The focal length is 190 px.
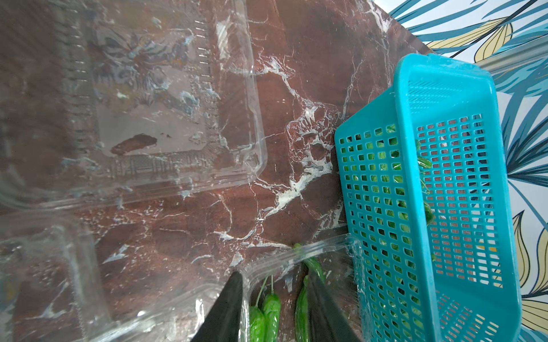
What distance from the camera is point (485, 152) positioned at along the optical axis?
27.9 cm

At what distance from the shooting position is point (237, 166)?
0.190 m

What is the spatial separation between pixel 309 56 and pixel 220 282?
261 mm

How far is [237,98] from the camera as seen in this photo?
0.635ft

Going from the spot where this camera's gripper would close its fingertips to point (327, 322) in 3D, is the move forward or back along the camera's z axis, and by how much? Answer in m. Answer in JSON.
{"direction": "back", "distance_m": 0.032}

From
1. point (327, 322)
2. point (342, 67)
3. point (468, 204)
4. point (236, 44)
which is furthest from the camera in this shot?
point (468, 204)

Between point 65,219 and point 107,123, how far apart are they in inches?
2.66

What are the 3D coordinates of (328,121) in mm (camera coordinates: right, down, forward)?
(73, -60, 255)

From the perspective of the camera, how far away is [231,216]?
0.184 m

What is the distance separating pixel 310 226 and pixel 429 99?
233mm

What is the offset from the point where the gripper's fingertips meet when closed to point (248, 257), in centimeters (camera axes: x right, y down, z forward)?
(-2.5, 3.1, 9.5)

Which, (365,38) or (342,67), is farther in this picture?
(365,38)

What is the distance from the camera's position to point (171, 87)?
16.5cm

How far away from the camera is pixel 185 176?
0.546ft

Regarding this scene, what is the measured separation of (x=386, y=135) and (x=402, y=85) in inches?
1.66

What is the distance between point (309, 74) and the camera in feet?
0.797

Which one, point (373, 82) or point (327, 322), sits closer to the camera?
point (327, 322)

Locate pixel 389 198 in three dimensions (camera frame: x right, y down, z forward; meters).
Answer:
(0.110, 0.025, 0.181)

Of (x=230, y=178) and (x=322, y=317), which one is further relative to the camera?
(x=230, y=178)

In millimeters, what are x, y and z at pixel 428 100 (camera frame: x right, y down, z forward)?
(214, -90, 264)

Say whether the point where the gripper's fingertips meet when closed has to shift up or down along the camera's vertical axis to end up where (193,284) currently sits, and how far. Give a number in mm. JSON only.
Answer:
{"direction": "down", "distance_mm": 42}

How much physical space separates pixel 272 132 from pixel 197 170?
88mm

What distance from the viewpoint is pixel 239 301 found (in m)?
0.086

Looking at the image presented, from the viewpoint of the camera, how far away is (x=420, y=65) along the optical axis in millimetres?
164

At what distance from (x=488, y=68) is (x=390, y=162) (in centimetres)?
62.1

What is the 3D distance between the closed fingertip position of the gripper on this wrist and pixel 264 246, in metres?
0.107

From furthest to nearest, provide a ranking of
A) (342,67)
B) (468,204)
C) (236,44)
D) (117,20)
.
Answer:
1. (468,204)
2. (342,67)
3. (236,44)
4. (117,20)
